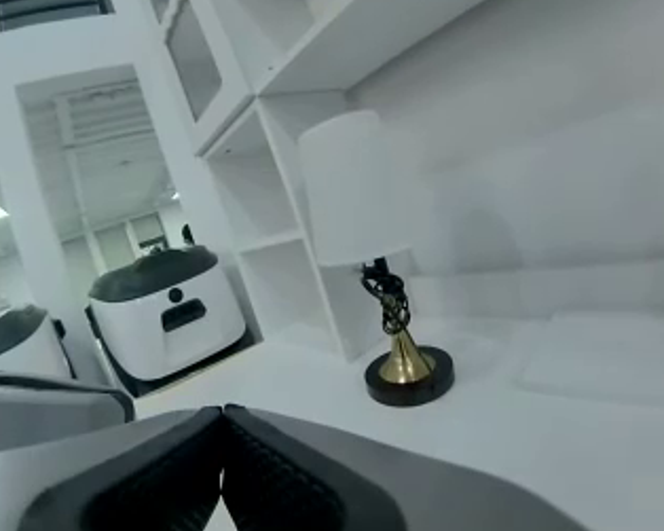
- pixel (379, 216) depth: 379 mm.
- range to pixel (104, 225): 2686 mm.
- lens-to-pixel (364, 98) distance: 652 mm.
- point-to-point distance pixel (195, 77)–pixel (472, 1): 547 mm.
- farther object (pixel (286, 9) | pixel (472, 1)): Pixel (286, 9).
- pixel (195, 77) observed depth: 583 mm.
